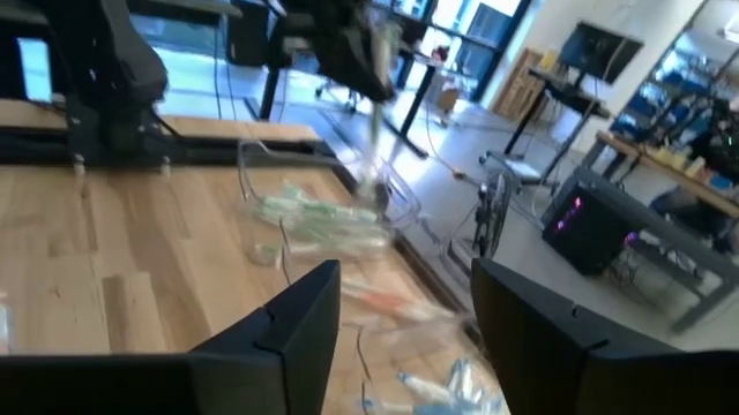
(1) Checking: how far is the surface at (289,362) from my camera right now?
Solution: 0.06 meters
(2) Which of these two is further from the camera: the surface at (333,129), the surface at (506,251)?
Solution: The surface at (333,129)
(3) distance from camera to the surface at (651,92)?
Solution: 3.55 meters
